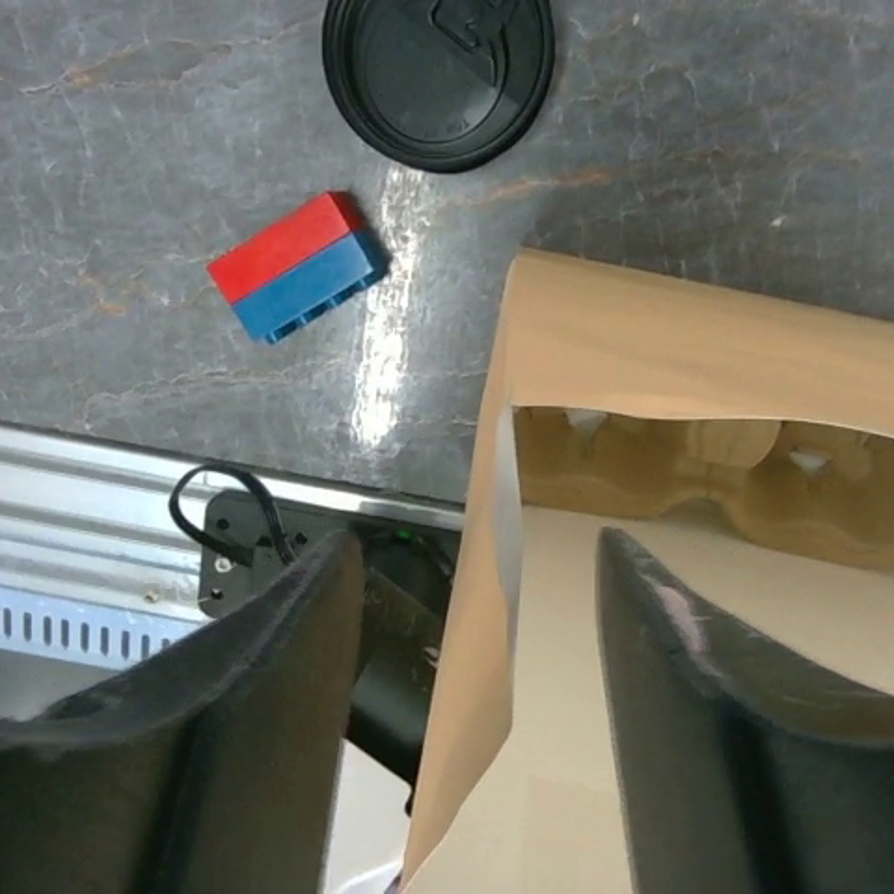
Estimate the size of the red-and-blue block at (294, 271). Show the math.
Physical span ≈ 6.7 cm
Edges: (233, 309), (365, 228)
Span in the image = √((365 - 233)² + (309 - 228)²) = 155 px
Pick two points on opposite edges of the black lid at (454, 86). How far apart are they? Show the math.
Physical span ≈ 8.7 cm
Edges: (330, 86), (548, 86)
Span in the image = 548 - 330 = 218 px
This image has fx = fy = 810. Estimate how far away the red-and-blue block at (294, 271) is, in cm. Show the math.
Distance from the camera = focal length · physical span / span in the image = 810 · 6.7 / 155 = 35.0 cm
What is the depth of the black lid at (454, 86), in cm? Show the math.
Distance from the camera = focal length · physical span / span in the image = 810 · 8.7 / 218 = 32.3 cm
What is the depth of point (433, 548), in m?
0.407
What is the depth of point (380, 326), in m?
0.382
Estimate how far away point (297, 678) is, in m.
0.095
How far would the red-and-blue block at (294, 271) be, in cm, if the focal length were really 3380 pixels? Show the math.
Distance from the camera = focal length · physical span / span in the image = 3380 · 6.7 / 155 = 146.1 cm
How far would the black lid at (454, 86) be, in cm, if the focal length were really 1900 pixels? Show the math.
Distance from the camera = focal length · physical span / span in the image = 1900 · 8.7 / 218 = 75.8 cm
